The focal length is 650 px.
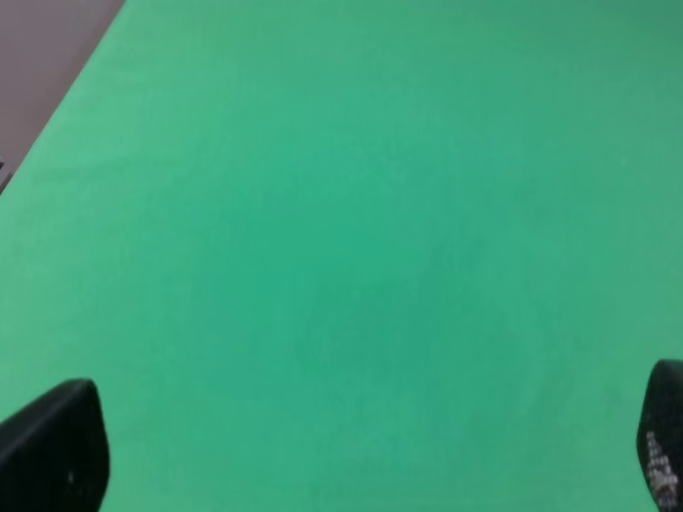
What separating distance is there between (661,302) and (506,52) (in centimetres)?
23.5

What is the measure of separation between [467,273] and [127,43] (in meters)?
0.320

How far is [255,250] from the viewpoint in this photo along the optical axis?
0.418 meters

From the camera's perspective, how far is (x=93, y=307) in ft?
1.282

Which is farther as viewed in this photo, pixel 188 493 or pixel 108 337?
pixel 108 337

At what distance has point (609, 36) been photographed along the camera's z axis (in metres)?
0.543

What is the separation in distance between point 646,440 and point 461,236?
33.1 cm

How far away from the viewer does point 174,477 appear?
0.340 m

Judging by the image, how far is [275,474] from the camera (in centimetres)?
34.3

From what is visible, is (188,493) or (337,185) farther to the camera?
(337,185)

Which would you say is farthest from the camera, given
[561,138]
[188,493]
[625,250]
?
[561,138]

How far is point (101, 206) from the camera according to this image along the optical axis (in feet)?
1.413

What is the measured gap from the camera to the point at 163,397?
36.3cm

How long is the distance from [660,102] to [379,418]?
1.108 ft

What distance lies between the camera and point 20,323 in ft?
1.257

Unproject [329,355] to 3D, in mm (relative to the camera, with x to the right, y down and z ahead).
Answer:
(-6, 61, 381)

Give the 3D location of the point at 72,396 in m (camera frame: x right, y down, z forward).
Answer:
(-0.040, 0.022, 0.099)

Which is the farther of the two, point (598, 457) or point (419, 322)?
point (419, 322)

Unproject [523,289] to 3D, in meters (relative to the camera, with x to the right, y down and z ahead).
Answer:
(0.116, 0.023, 0.411)

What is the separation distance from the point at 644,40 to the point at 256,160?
341mm

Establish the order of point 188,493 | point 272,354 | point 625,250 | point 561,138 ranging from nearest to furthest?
point 188,493, point 272,354, point 625,250, point 561,138

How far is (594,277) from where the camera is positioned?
16.44 inches

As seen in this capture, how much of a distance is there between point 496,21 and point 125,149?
31.9cm
